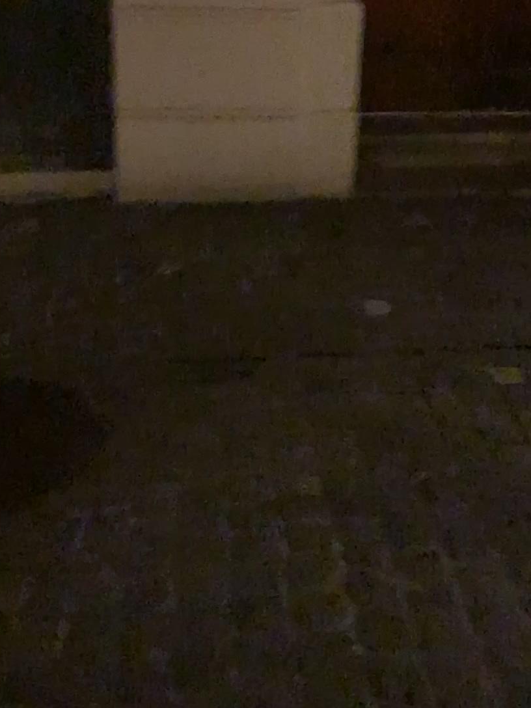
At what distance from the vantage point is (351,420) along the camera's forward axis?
2653 mm

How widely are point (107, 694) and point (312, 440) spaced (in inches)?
36.3

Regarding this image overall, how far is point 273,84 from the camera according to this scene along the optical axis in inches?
151

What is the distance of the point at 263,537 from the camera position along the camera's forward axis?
7.21 ft

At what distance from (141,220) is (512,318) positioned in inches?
55.3

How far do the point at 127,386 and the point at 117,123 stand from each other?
1.38 m

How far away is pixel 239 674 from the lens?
6.01 feet

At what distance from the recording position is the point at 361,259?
3565 millimetres

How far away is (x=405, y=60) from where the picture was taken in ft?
14.5

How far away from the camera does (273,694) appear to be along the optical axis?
1.79 metres

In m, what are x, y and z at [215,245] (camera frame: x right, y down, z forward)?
(-0.18, -0.38, 3.64)

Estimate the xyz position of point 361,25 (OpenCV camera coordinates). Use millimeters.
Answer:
(410, -1403, 4331)

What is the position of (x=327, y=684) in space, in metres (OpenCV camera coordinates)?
(0.10, 0.55, 1.81)

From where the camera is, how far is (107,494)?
7.71ft

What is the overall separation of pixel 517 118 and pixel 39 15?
84.5 inches

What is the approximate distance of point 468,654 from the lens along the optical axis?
188 centimetres
